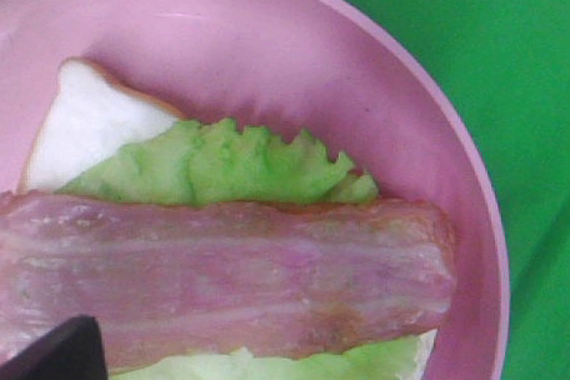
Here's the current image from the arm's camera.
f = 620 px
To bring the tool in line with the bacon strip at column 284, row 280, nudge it left.
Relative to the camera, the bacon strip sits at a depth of 171 mm.
